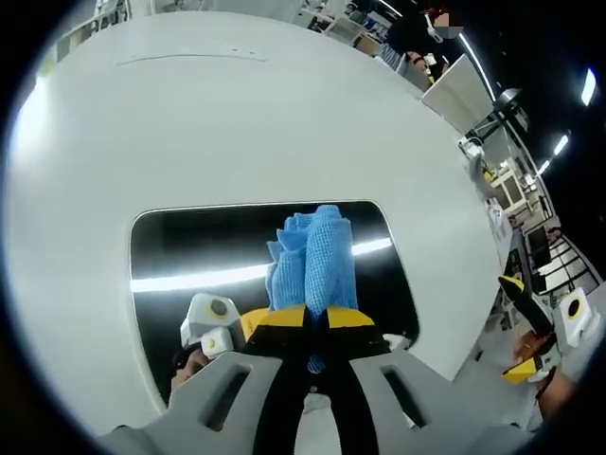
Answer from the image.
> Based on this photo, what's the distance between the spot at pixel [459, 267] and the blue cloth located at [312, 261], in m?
Around 0.291 metres
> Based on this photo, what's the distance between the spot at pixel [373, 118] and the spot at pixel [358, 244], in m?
Around 0.279 metres
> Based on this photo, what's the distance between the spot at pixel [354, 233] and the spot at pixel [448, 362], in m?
Around 0.233 metres
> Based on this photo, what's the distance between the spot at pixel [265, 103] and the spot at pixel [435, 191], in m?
Around 0.323 metres
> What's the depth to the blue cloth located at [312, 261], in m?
Around 0.126 metres
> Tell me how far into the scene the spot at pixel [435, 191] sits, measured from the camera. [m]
Around 0.324 metres
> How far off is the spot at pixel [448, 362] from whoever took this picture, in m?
Around 0.176 metres
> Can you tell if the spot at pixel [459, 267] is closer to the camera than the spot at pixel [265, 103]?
No
